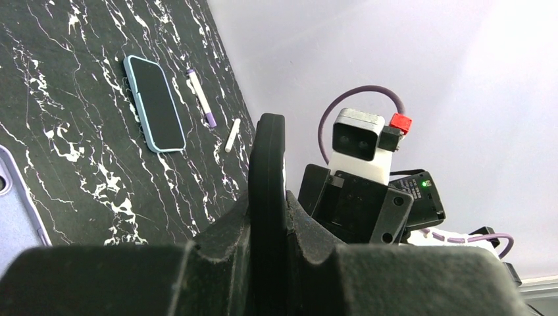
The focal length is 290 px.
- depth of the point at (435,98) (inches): 26.8
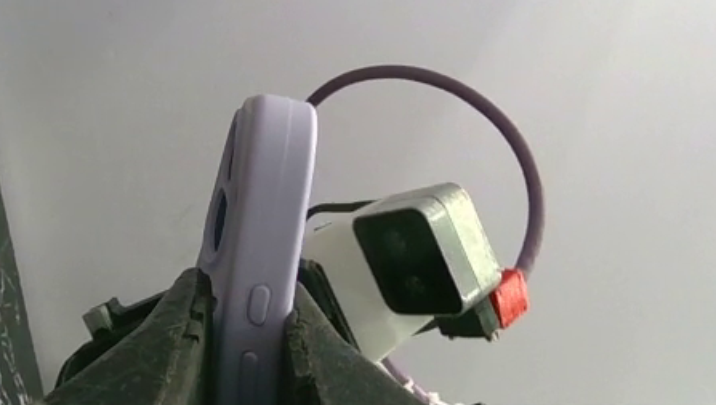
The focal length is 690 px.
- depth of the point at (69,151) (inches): 30.6
